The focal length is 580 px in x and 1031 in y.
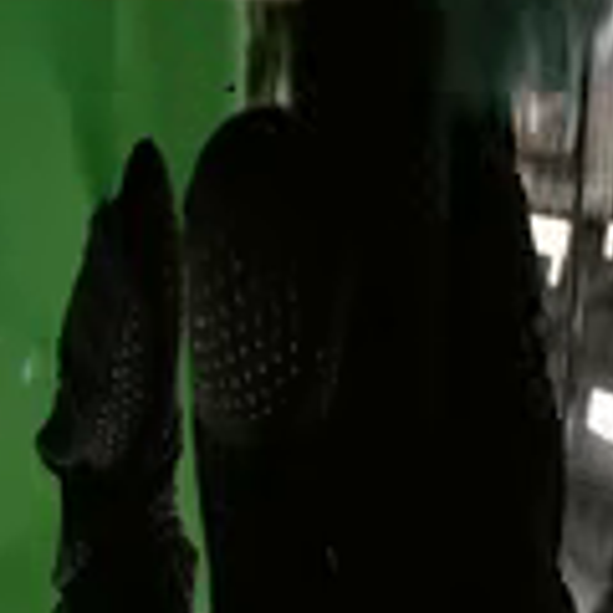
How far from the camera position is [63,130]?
1.222 meters

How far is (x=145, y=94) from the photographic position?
1.320 meters

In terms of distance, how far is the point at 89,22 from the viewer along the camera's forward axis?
123.4 centimetres

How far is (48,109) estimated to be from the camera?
3.942 feet

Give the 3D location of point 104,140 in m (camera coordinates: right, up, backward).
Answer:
(-0.440, 0.203, -1.277)

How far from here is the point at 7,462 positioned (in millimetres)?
1230

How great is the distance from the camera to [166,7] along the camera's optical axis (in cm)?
132.6

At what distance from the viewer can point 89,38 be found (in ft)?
4.057

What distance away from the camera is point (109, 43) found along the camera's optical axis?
4.148ft

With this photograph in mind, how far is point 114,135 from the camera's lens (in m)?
1.290
